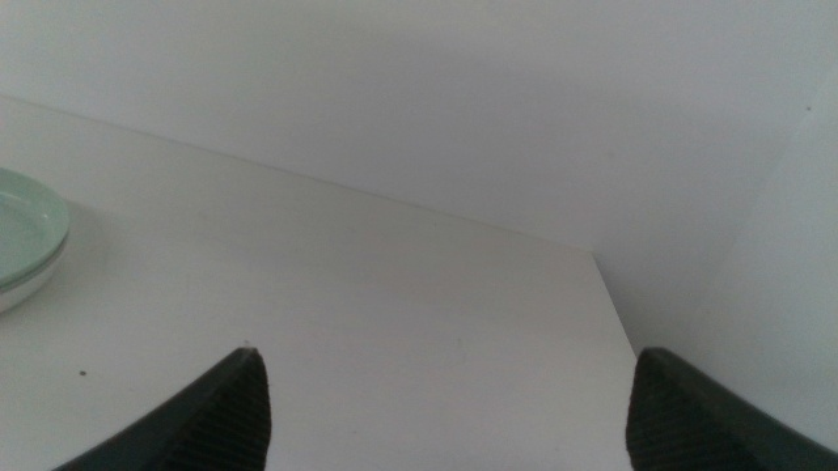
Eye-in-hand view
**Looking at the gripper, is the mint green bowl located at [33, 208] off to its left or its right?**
Relative to the end effector, the mint green bowl located at [33, 208] falls on the left.

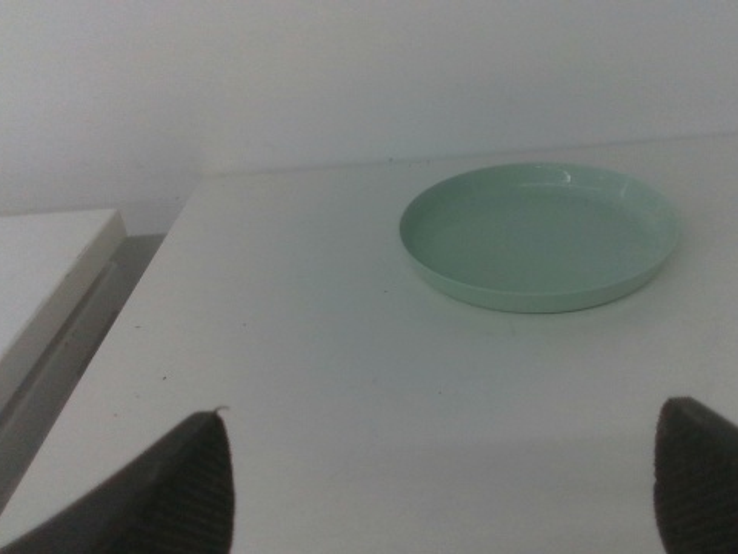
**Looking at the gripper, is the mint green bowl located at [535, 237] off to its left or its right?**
Relative to the end effector, the mint green bowl located at [535, 237] falls on the right.

